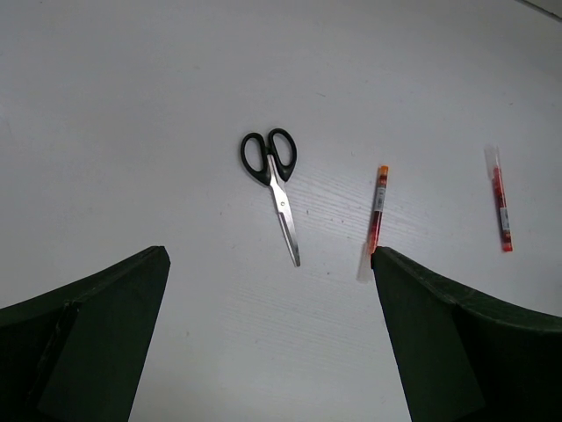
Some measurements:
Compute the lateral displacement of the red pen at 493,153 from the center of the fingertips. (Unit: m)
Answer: Right by 0.292 m.
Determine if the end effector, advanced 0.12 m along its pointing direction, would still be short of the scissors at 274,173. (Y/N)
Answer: Y.
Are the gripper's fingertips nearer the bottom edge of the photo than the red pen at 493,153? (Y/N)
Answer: Y.
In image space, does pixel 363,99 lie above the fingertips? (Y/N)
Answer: Y.
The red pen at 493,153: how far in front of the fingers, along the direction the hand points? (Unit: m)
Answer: 0.275 m.
